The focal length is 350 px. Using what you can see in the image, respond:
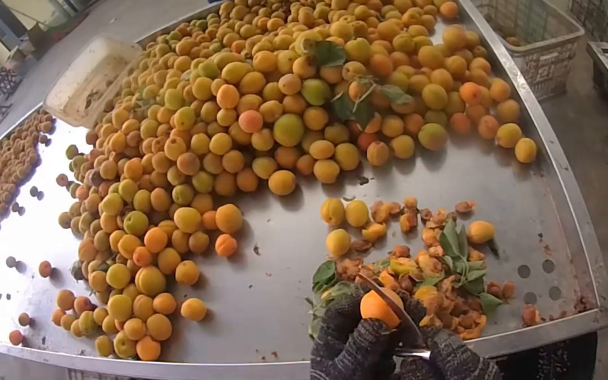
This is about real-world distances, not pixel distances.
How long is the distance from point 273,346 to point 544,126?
1.711 ft

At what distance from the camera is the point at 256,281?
506 mm

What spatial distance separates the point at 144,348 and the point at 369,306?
0.408m

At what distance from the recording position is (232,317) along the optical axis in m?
0.495

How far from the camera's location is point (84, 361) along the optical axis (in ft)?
1.497

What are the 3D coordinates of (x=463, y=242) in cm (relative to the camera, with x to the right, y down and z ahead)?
(21.1, 6.6, 42.2)

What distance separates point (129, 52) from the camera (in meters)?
0.959

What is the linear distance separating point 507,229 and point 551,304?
0.419 ft

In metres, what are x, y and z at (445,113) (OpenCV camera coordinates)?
(0.226, -0.128, 0.520)

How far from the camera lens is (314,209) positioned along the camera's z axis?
571mm

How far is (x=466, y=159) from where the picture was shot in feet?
1.729

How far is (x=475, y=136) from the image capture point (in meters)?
0.537

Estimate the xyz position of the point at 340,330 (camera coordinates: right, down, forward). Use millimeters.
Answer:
(30, 115, 266)

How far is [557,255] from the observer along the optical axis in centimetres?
38.6

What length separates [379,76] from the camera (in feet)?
1.746

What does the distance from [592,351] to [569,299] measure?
9.1 centimetres
